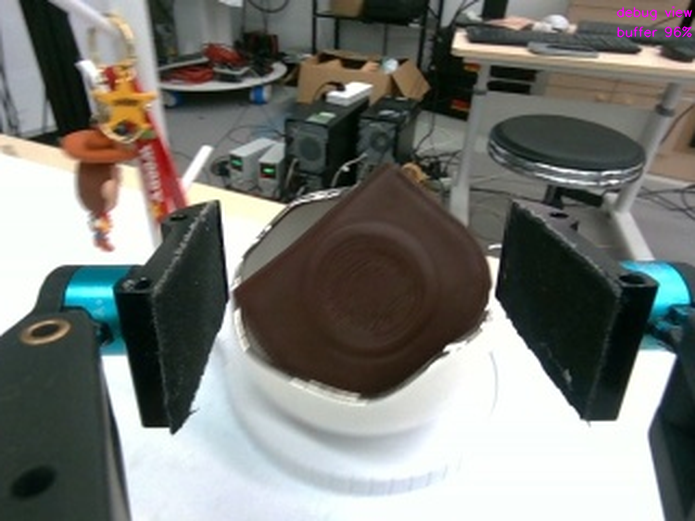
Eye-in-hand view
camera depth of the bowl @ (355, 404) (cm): 19.9
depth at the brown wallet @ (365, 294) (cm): 21.2
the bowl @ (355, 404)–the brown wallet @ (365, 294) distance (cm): 4.8
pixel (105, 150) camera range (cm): 24.9
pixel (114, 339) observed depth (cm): 7.8
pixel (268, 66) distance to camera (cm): 308.5
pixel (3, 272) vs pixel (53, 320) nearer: pixel (53, 320)
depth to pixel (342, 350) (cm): 21.2
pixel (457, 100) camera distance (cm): 288.7
